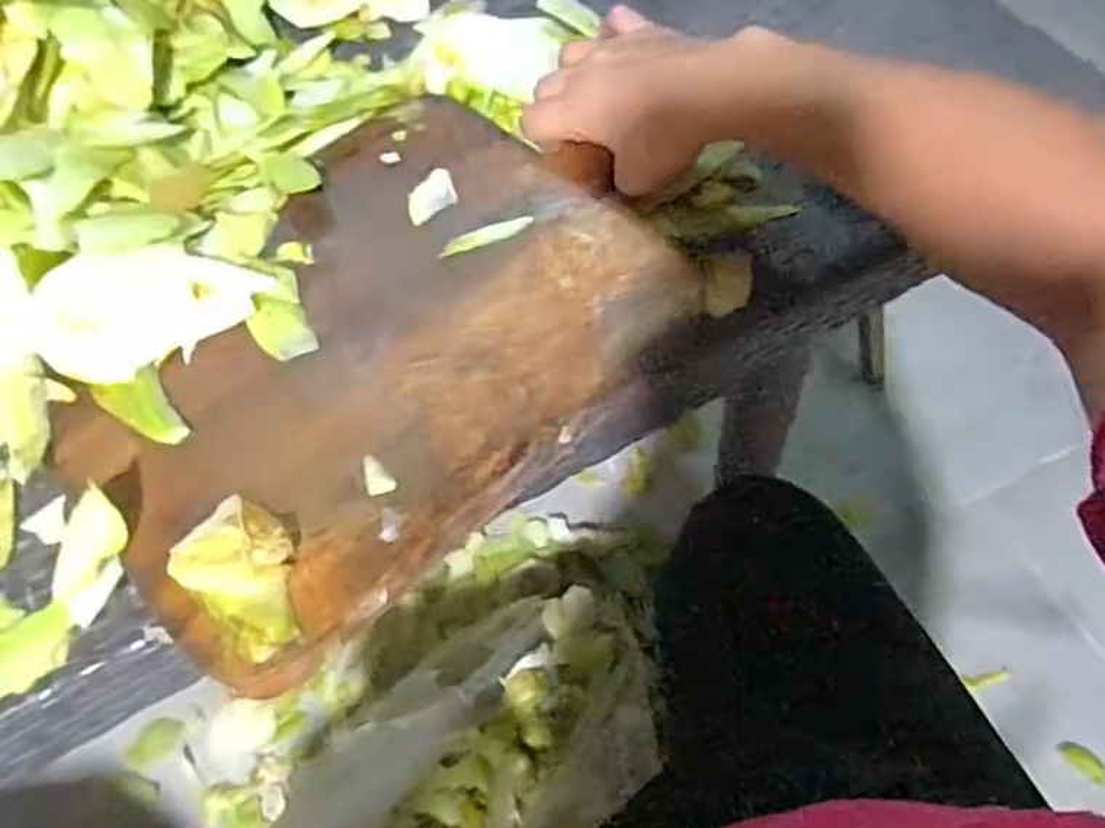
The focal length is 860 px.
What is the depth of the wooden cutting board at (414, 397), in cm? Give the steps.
Edges: (176, 643), (632, 212)
Real size ~ 30.1 cm
Apparent size = sqrt((632 - 176)**2 + (643 - 212)**2) = 627 px
Depth = focal length * real size / apparent size = 860 * 30.1 / 627 = 41.3 cm
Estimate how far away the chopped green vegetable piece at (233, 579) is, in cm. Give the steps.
Edges: (201, 522), (298, 638)
Real size ~ 6.0 cm
Apparent size = sqrt((298 - 201)**2 + (638 - 522)**2) = 151 px
Depth = focal length * real size / apparent size = 860 * 6.0 / 151 = 34.2 cm
